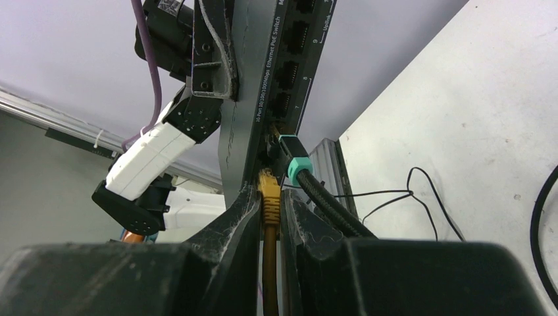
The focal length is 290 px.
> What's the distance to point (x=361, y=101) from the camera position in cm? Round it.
By my estimate, point (x=361, y=101) is 71 centimetres from the camera.
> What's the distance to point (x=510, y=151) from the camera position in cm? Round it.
By my estimate, point (x=510, y=151) is 36 centimetres from the camera.
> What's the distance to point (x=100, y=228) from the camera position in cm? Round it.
By my estimate, point (x=100, y=228) is 244 centimetres from the camera.
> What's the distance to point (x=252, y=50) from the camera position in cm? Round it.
By my estimate, point (x=252, y=50) is 14 centimetres from the camera.
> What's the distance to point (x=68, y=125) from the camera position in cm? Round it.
By my estimate, point (x=68, y=125) is 72 centimetres from the camera.
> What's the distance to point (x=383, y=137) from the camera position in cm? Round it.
By my estimate, point (x=383, y=137) is 59 centimetres from the camera.
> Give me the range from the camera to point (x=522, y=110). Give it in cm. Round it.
The camera's distance to point (x=522, y=110) comes out to 36 centimetres.
